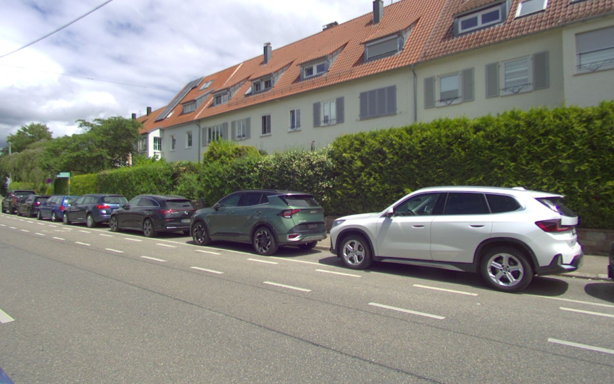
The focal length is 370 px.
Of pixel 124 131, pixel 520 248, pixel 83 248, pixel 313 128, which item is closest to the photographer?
pixel 520 248

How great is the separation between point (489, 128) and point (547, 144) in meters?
1.30

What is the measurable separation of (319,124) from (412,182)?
43.4 feet

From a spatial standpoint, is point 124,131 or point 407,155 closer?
point 407,155

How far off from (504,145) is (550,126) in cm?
100

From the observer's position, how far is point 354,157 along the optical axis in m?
12.1

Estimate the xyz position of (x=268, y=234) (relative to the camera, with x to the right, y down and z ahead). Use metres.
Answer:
(-0.97, 1.02, 9.26)

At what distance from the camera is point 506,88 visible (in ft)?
55.4

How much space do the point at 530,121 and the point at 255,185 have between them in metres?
9.16

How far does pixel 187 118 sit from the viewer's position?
33.5 m

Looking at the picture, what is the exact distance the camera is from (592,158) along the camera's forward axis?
8.61 metres

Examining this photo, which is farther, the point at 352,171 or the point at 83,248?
the point at 352,171

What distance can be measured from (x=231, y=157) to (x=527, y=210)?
476 inches

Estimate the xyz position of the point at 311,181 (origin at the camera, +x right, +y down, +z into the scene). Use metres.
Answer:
(0.13, -0.36, 12.86)

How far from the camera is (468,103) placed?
58.2ft

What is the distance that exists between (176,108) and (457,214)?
3652 centimetres

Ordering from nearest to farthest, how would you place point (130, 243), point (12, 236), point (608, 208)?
point (608, 208)
point (130, 243)
point (12, 236)

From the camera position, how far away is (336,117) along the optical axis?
2264 centimetres

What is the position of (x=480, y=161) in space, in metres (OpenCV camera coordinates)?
(4.45, -0.78, 9.88)

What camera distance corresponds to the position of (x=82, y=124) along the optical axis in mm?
34611

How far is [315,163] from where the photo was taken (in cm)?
1264

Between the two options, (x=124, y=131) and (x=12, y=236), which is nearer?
(x=12, y=236)

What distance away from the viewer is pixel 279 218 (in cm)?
901
